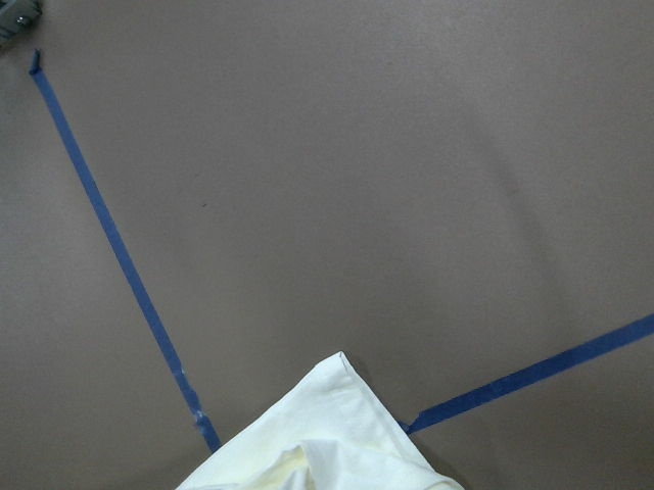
The surface at column 332, row 78 sits 0.296 metres from the camera.
The camera sees the surface at column 254, row 408 at a depth of 0.312 metres.
The surface at column 317, row 463 is at a depth of 0.298 metres.
The range from the camera to the surface at column 403, row 78 is 0.285 metres.
When the surface at column 30, row 313 and the surface at column 506, row 410 are compared by camera distance, the farther is the surface at column 30, row 313.
A string stretched from the surface at column 317, row 463 to the surface at column 596, row 143 would measure 0.251 metres.
